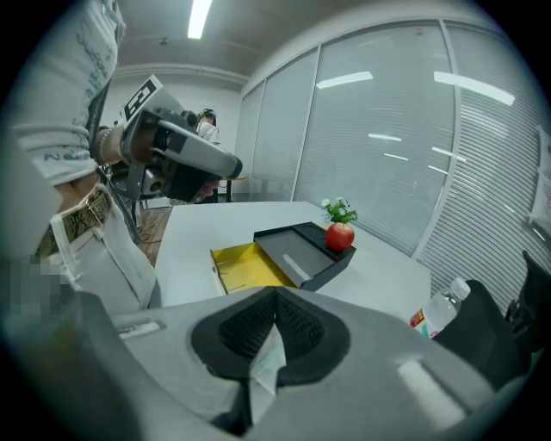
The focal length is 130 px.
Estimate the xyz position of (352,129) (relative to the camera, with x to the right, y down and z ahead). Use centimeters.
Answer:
(54.6, -65.7, 74.1)

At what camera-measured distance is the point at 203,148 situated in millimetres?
102

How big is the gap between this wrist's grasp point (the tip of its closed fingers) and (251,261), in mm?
266

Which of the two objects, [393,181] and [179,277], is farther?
[393,181]

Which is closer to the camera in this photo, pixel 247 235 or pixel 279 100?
pixel 247 235

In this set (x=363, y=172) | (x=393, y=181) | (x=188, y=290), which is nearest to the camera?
(x=188, y=290)

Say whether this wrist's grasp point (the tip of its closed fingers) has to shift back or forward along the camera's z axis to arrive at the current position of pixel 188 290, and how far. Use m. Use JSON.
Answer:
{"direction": "forward", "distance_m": 0.130}

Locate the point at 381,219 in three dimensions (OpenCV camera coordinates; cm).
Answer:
(66.0, -1.2, 68.4)

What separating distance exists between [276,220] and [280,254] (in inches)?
13.52

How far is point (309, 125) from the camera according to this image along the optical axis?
104.2 centimetres

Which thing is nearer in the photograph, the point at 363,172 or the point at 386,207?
the point at 386,207

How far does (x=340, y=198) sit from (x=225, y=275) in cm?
56.8

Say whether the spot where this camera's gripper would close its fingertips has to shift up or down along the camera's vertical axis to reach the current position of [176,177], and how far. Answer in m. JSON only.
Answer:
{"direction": "up", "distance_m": 0.108}

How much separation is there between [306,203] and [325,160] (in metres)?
0.396

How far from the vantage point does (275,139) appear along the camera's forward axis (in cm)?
150.7

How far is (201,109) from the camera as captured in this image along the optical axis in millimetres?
2136

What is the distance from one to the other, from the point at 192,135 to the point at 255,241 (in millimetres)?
310

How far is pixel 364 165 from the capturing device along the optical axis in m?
0.732

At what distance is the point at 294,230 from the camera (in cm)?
43.6

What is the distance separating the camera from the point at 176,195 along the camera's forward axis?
150mm

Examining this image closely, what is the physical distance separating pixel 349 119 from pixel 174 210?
4.169 ft

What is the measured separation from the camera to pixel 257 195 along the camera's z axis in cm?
204.5

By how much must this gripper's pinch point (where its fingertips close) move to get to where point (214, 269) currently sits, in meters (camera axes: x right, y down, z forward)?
(-0.135, 0.058, 0.167)

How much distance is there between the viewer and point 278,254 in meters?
0.318

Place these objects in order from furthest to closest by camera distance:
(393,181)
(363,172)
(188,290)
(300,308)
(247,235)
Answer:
(363,172), (393,181), (247,235), (188,290), (300,308)

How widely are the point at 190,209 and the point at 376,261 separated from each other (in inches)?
35.46

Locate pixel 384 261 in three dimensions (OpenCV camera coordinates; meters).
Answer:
(0.474, 0.177, 0.461)
